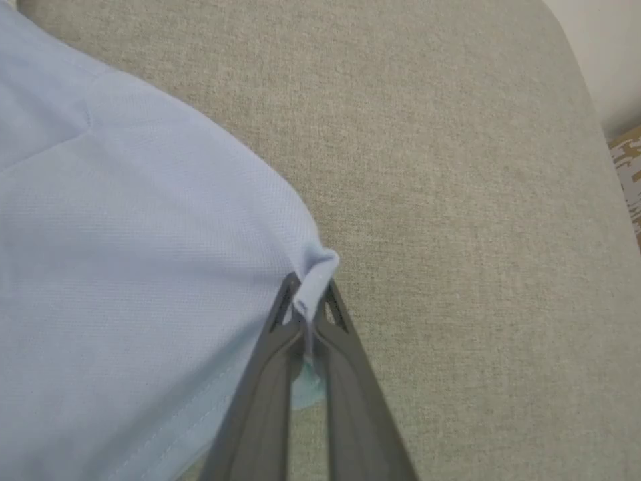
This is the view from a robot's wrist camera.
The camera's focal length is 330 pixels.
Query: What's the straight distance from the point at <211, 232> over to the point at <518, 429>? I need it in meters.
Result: 0.165
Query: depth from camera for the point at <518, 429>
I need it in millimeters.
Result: 155
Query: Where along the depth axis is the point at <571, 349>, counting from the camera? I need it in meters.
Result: 0.178
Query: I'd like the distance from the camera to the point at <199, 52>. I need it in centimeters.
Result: 15.4
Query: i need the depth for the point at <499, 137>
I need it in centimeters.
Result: 20.7
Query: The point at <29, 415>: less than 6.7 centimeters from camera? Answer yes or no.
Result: No
